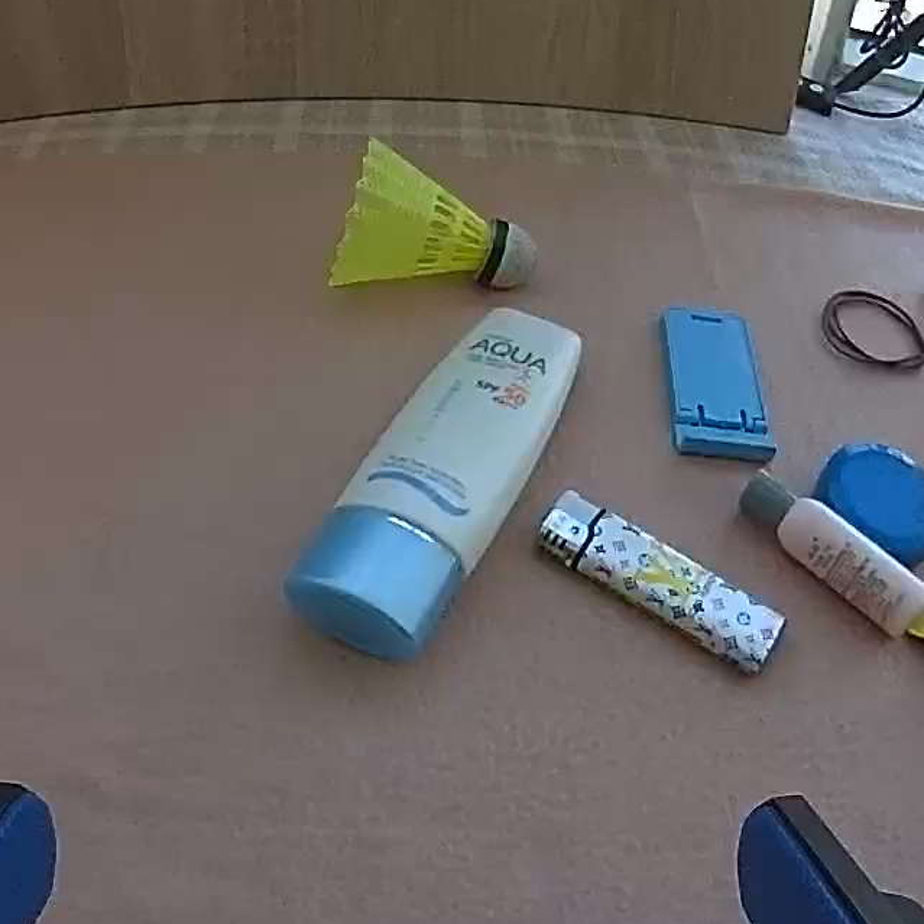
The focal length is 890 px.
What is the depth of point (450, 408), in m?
0.28
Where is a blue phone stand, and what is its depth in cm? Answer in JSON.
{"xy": [715, 382], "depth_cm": 32.0}
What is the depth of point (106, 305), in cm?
34.8
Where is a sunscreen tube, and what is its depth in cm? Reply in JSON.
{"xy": [444, 480], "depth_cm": 25.9}
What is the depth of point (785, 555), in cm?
27.9
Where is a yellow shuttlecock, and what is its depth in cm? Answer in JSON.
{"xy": [422, 223], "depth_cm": 32.2}
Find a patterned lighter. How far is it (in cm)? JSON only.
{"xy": [661, 582], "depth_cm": 26.1}
